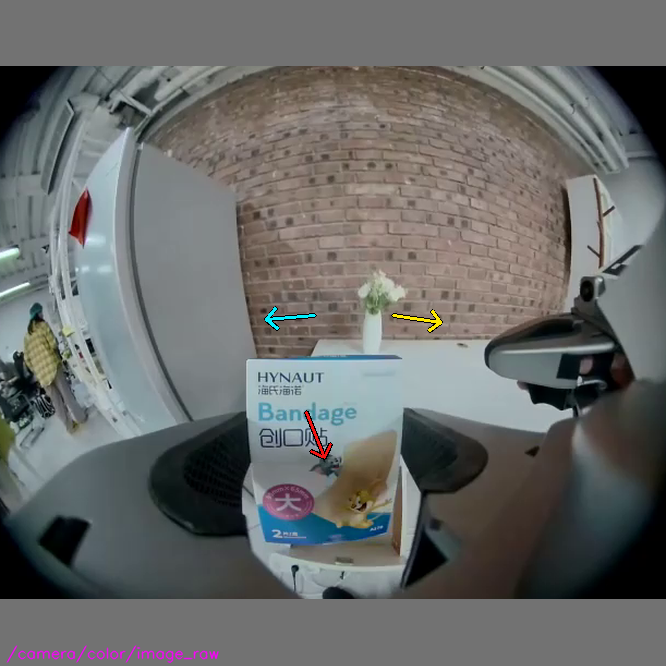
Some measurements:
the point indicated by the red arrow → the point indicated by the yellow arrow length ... 92 cm
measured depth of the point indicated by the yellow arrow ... 78 cm
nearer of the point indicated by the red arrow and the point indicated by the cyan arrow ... the point indicated by the red arrow
